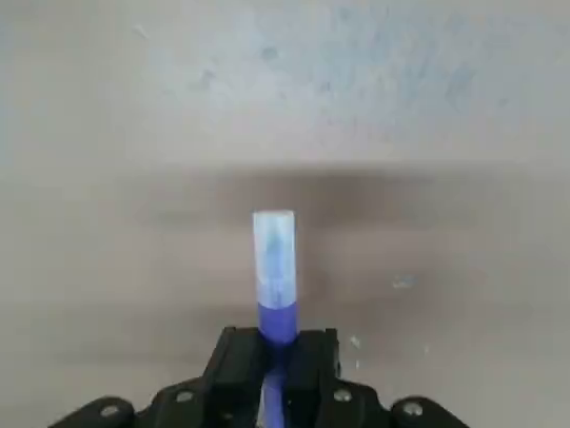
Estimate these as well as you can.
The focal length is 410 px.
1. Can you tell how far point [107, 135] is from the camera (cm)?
Around 20.7 cm.
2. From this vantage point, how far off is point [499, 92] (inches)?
Around 7.5 in.
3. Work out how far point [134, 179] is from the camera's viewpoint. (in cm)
Around 21.0 cm.
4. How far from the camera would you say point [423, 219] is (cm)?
Around 20.5 cm.
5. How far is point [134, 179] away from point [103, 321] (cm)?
Around 8.1 cm.
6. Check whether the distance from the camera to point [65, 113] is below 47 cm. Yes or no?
Yes.
